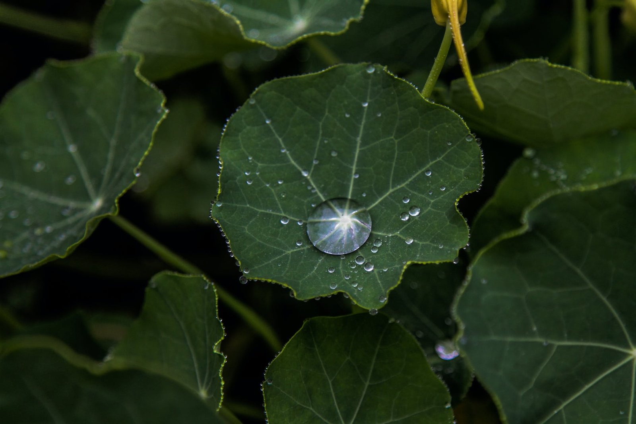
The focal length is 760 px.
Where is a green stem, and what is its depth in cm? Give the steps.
Location: (195, 270)
Edges: (111, 215), (282, 345)
Span in pixels = √((282 − 111)² + (345 − 215)²) = 215 px
Actual span ≈ 4.9 cm
Distance = focal length × actual span / span in pixels = 760 × 4.9 / 215 = 17.3 cm
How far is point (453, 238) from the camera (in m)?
0.140
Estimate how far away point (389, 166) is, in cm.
14.9
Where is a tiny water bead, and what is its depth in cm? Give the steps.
Location: (339, 226)
Edges: (307, 230), (370, 222)
Span in pixels = √((370 − 307)² + (230 − 222)²) = 64 px
Actual span ≈ 1.2 cm
Distance = focal length × actual span / span in pixels = 760 × 1.2 / 64 = 14.2 cm
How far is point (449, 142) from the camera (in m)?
0.144
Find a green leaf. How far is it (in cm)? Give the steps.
Location: (343, 163)
Edges: (219, 193), (481, 165)
Span in pixels = √((481 − 219)² + (193 − 165)²) = 263 px
Actual span ≈ 5.1 cm
Distance = focal length × actual span / span in pixels = 760 × 5.1 / 263 = 14.7 cm
